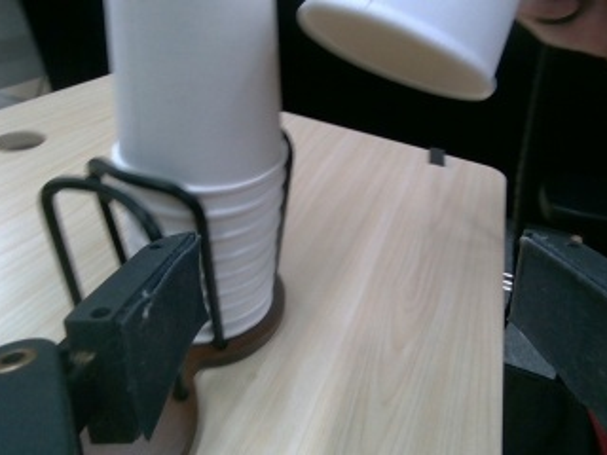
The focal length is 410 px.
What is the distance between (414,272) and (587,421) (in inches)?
6.80

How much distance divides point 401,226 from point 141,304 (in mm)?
353

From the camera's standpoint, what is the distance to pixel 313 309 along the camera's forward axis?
306mm

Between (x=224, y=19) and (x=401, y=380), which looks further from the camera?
(x=401, y=380)

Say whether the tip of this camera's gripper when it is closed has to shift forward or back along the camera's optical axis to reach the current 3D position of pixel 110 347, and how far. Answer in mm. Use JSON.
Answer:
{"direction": "back", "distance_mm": 46}

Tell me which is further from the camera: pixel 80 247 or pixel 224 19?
pixel 80 247

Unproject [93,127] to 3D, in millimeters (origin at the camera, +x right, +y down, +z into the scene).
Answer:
(-250, -119, 499)

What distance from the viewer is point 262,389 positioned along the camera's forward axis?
0.250 metres

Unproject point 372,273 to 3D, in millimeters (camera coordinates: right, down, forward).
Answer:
(58, 39, 344)

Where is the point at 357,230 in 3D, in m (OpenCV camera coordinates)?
(0.052, 0.003, 0.391)

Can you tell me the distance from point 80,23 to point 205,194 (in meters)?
1.177

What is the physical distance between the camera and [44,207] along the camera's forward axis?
7.33 inches

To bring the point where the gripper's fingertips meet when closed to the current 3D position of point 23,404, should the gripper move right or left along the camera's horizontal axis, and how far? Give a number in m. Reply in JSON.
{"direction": "left", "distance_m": 0.050}

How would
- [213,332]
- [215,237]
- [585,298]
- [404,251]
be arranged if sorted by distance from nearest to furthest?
[585,298], [215,237], [213,332], [404,251]

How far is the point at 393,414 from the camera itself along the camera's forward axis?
0.802ft

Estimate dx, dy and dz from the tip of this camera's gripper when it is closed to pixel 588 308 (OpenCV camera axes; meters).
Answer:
(0.030, 0.005, -0.051)

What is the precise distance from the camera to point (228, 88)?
174 millimetres

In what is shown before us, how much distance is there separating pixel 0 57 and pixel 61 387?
1621mm

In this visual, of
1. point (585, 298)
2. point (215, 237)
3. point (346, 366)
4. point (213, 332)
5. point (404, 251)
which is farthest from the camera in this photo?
point (404, 251)

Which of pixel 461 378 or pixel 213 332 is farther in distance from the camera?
pixel 461 378

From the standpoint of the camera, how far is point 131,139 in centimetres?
18.5

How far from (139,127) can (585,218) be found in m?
0.371

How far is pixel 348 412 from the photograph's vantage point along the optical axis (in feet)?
0.797

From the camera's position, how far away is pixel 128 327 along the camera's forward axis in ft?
0.222

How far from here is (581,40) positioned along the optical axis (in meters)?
0.249

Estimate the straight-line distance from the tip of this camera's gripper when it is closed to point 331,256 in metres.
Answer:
0.243

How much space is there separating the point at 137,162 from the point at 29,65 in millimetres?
1533
